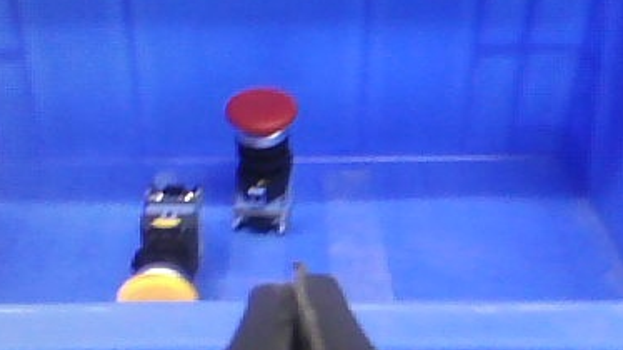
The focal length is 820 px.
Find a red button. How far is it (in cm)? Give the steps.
Position in the image: (260, 114)
Edge pixels: (225, 112), (297, 112)
Apparent span = 297 - 225 = 72 px
Actual span ≈ 3.8 cm
Depth = focal length * actual span / apparent span = 820 * 3.8 / 72 = 43.3 cm
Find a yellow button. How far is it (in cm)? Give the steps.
Position in the image: (160, 284)
Edge pixels: (124, 284), (194, 284)
Apparent span = 194 - 124 = 70 px
Actual span ≈ 3.3 cm
Depth = focal length * actual span / apparent span = 820 * 3.3 / 70 = 38.7 cm
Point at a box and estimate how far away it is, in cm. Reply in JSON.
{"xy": [202, 329], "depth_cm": 17.8}
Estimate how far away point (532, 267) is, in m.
0.436
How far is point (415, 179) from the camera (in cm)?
50.0
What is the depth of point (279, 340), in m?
0.093
